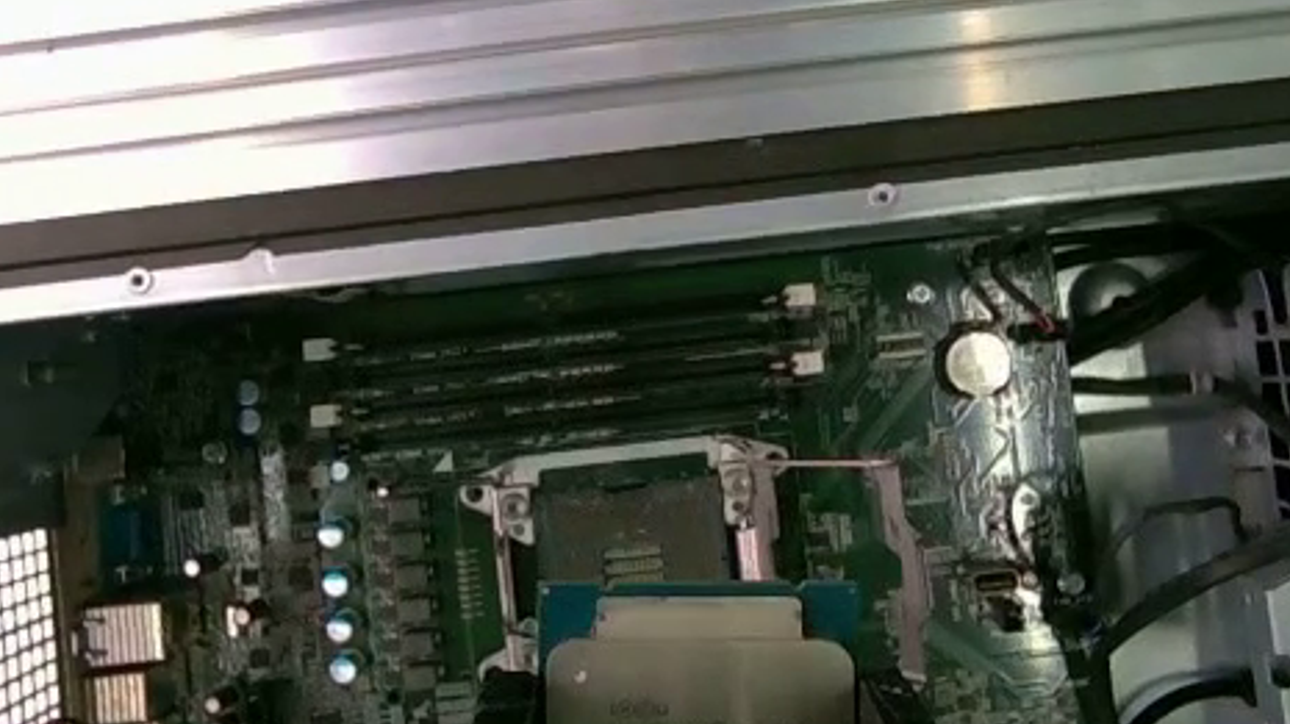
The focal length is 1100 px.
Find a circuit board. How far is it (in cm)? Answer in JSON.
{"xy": [312, 536], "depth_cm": 34.4}
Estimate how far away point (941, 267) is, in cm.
34.9
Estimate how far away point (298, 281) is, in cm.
20.0
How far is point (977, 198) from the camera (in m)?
0.200
